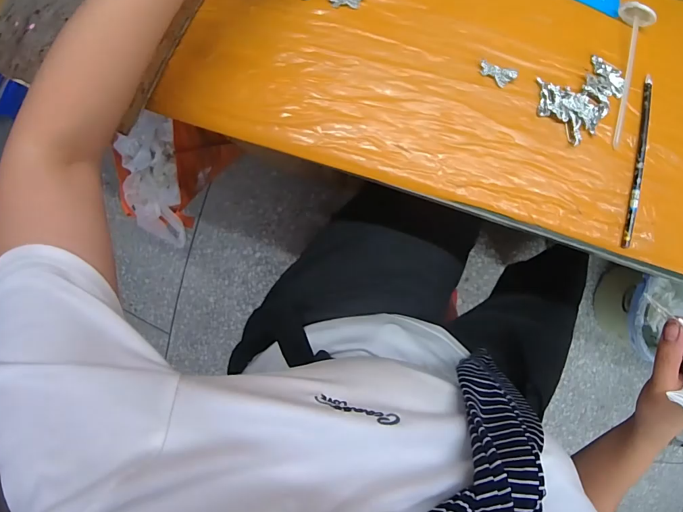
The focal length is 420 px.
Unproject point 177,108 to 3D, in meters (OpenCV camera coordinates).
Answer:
(-0.151, -0.125, 0.334)

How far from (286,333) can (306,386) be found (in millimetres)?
198

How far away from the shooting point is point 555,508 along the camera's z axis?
19.1 cm

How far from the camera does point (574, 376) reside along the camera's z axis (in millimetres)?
1022

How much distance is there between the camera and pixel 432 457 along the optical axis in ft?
0.666

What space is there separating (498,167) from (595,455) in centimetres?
26.6

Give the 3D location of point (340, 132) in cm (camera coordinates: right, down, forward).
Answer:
(-0.2, -9.7, 32.0)

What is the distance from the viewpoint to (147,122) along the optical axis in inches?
26.35

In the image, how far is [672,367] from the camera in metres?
0.204

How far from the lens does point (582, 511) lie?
20.1 cm

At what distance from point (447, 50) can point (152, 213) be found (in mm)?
632

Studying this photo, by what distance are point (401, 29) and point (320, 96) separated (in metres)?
0.091

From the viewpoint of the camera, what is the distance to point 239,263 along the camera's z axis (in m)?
1.124

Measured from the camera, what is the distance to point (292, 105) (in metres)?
0.322

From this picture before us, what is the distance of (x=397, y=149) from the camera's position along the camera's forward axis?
0.316 meters

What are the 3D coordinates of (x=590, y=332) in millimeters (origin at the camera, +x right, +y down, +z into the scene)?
(694, 240, 1018)
